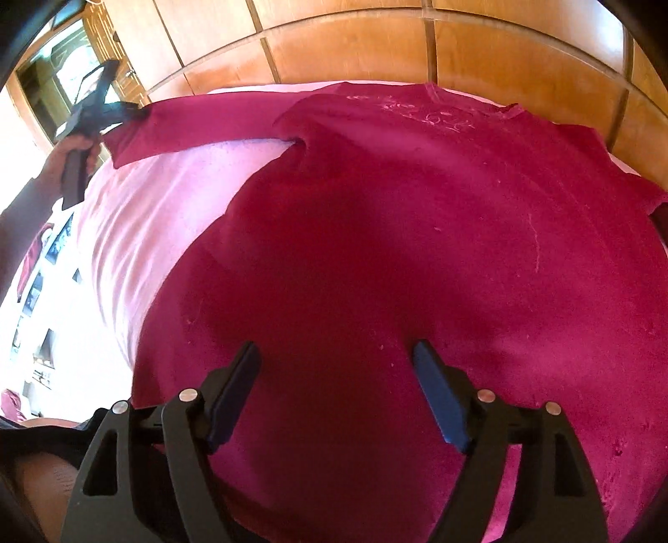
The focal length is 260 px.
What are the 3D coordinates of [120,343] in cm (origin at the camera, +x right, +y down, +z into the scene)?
(-18.9, 5.8, 16.1)

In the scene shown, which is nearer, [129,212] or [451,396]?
[451,396]

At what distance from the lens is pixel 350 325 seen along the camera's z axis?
0.385 feet

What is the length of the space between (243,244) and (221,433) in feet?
0.358

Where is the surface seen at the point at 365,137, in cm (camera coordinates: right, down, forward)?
(2.6, -11.4, 18.5)

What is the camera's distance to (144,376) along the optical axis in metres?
0.112

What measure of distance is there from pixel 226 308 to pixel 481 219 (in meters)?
0.157

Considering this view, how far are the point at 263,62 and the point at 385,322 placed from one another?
0.636 m

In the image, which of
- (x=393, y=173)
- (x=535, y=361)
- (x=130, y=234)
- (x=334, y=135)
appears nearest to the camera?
(x=535, y=361)

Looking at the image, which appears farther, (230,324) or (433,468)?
(230,324)

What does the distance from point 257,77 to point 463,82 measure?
47.4 centimetres

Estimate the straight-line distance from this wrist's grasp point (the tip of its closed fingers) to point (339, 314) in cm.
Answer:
2.1

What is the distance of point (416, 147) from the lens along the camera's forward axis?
6.62 inches

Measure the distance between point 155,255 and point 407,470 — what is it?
254mm

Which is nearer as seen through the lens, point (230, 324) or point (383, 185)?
point (230, 324)

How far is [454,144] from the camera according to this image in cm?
15.8

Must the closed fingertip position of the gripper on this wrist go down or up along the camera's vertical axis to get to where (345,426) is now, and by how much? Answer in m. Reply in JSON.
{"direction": "down", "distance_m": 0.027}

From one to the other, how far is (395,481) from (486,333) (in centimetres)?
8.0

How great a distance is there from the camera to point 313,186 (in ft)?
0.541

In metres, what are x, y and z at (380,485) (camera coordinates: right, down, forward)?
(0.020, 0.088, 0.081)

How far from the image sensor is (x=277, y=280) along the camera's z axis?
0.133 metres

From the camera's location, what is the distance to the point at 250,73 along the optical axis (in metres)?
0.462

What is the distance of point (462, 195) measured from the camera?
14.5 cm

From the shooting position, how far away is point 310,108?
0.701ft

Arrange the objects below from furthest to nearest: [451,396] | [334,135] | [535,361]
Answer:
[334,135] > [535,361] > [451,396]

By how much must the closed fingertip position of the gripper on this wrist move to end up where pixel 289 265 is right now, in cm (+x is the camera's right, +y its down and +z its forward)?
(-2.5, -4.3, 0.7)

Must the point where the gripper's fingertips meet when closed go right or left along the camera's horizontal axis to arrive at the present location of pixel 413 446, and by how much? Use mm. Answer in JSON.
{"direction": "right", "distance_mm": 33}
